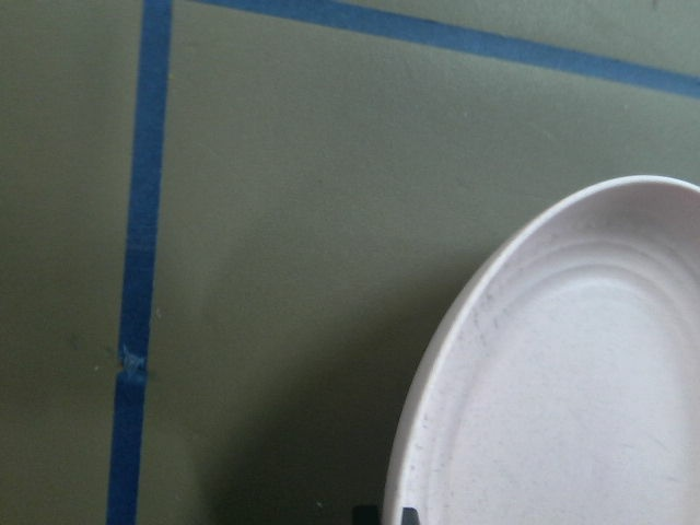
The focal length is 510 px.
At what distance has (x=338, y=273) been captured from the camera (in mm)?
198

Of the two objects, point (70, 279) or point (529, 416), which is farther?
point (529, 416)

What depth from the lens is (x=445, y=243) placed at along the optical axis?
209mm

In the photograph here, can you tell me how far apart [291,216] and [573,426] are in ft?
0.457

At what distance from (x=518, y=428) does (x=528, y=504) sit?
30mm

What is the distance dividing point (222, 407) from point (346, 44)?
145 millimetres

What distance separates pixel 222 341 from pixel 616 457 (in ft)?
0.551

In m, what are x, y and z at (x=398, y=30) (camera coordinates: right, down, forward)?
(0.019, -0.092, 0.200)

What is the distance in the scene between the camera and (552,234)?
18.8 cm

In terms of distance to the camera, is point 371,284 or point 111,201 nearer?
point 111,201

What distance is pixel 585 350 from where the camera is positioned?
20.6cm

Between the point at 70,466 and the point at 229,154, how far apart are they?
12.3 cm

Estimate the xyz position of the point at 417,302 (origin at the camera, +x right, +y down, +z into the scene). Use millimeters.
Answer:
(27, 15, 207)

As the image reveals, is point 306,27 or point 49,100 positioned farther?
point 306,27

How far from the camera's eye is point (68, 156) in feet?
0.567

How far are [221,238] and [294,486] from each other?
100 mm

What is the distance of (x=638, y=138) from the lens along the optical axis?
231 mm

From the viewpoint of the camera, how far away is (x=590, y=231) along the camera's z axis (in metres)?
0.194

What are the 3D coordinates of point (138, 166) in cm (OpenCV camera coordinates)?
(-7.4, -3.5, 17.8)

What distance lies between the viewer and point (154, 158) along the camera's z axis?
0.180 metres

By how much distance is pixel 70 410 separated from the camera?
177 millimetres
